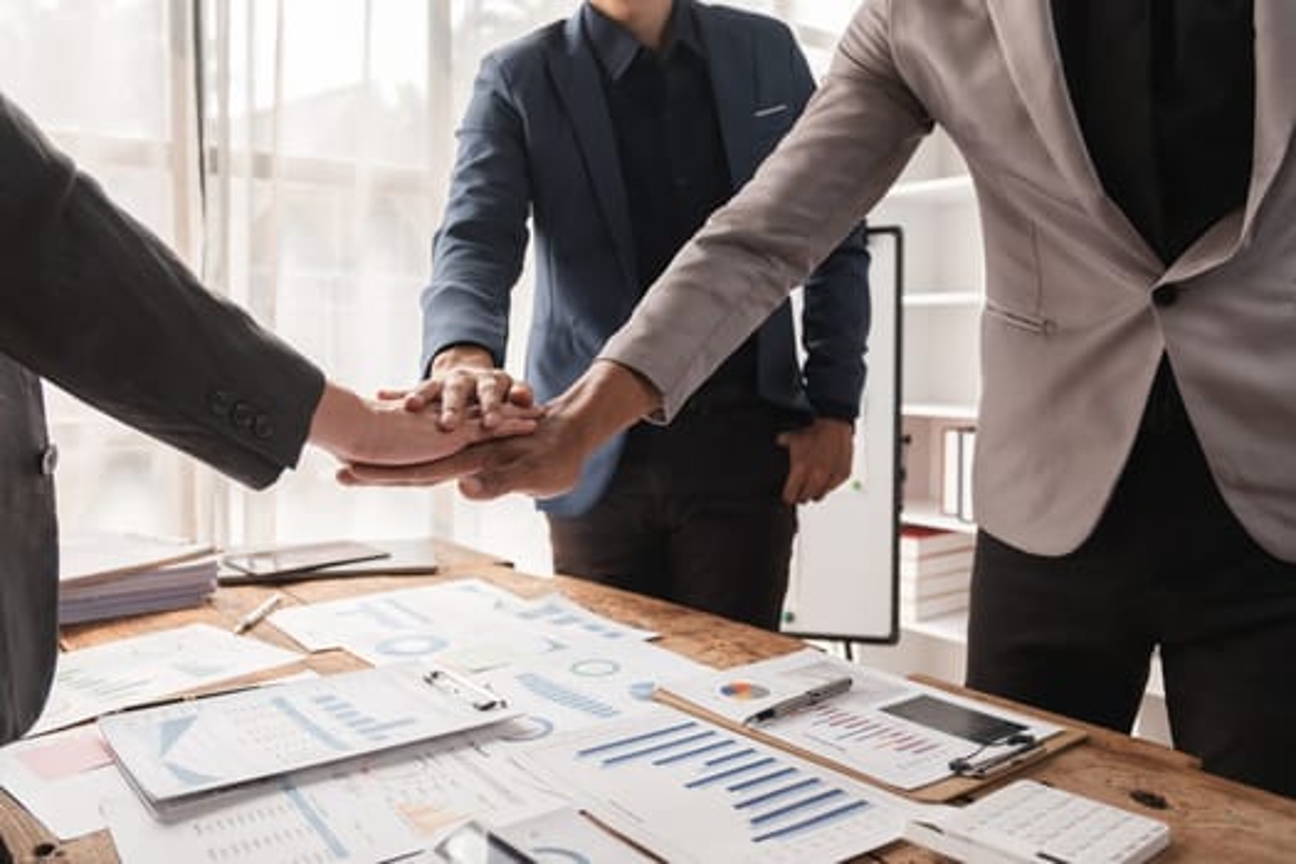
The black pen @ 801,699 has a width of 1 cm.
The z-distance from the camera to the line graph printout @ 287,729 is 112 cm.
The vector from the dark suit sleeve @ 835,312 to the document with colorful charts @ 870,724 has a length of 75 cm.
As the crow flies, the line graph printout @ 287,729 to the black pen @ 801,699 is 38 cm.
